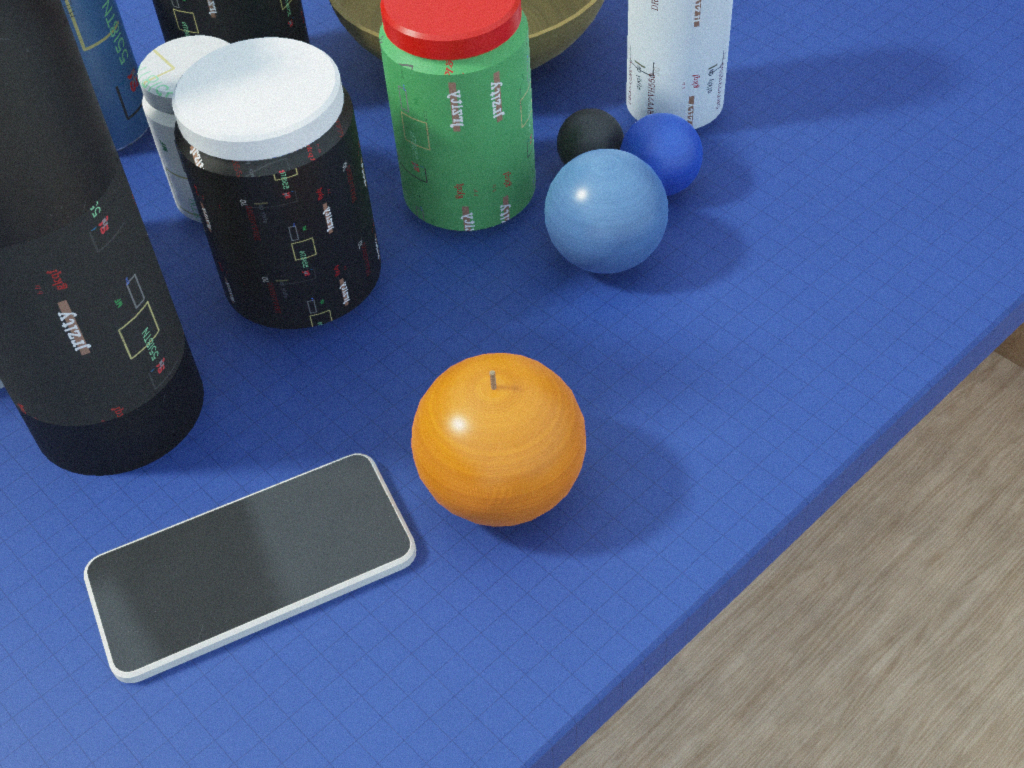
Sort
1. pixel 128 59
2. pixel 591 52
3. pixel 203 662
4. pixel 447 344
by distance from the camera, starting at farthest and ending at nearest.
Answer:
1. pixel 591 52
2. pixel 128 59
3. pixel 447 344
4. pixel 203 662

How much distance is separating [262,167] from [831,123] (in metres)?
0.364

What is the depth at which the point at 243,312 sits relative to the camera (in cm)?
67.7

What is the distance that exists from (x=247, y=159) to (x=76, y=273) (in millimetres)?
103

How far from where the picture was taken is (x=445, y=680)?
54.2 cm

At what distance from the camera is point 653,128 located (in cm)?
70.2

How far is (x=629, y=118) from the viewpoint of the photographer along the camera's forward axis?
0.782 metres

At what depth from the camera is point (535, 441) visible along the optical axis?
542 mm

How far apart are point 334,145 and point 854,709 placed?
110.9 centimetres

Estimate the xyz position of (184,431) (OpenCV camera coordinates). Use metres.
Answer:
(-0.165, 0.024, 0.634)

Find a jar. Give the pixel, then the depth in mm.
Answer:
(278, 181), 596 mm

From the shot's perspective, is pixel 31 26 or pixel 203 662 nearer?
pixel 31 26

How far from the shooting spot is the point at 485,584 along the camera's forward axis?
1.875 ft

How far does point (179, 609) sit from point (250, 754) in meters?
0.077

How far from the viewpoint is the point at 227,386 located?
0.657 meters

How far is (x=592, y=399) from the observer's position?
0.638m

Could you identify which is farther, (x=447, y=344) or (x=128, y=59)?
(x=128, y=59)

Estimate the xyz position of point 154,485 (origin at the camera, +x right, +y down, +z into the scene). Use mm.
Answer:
(-176, 50, 618)
